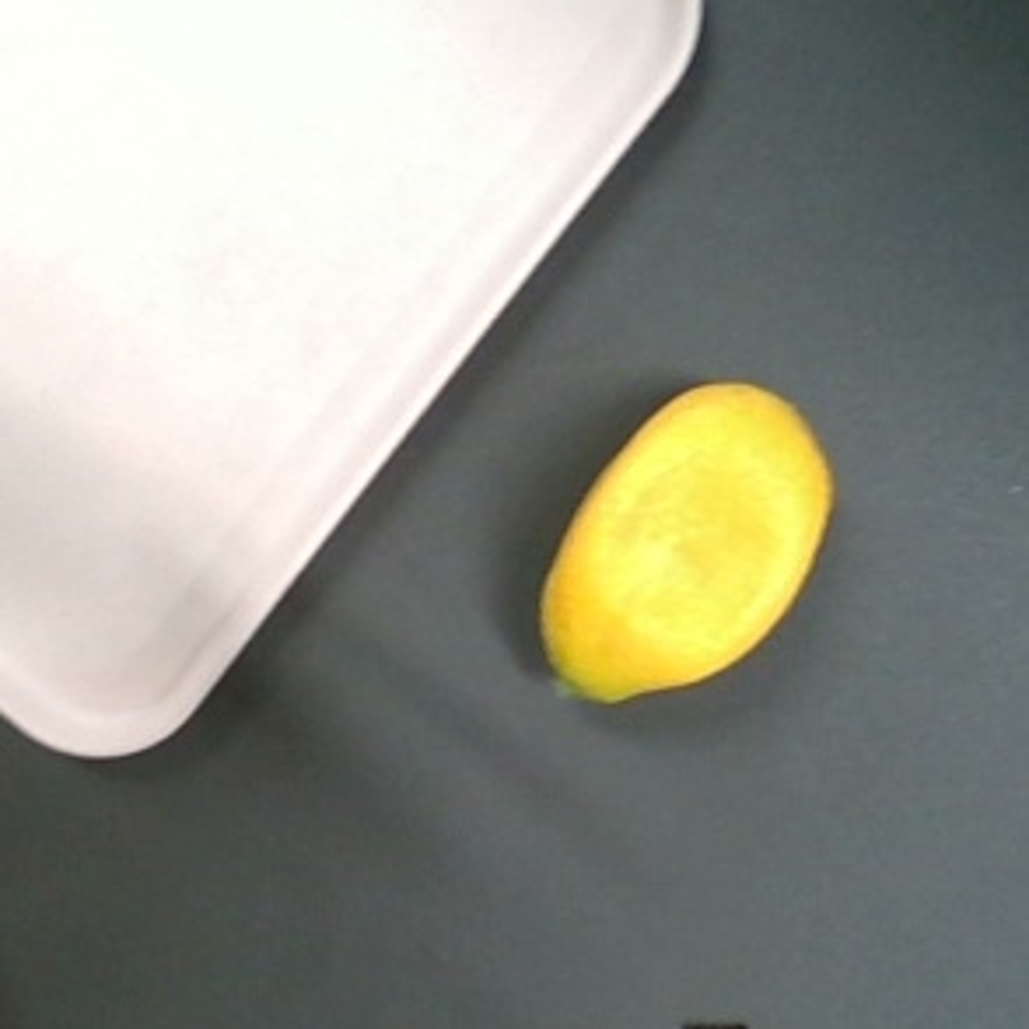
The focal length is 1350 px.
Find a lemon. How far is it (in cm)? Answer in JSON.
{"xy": [691, 547], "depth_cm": 31.7}
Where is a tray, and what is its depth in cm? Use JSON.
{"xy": [169, 85], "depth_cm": 35.8}
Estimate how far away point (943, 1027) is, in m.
0.360
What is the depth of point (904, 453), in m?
0.347
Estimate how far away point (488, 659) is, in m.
0.366
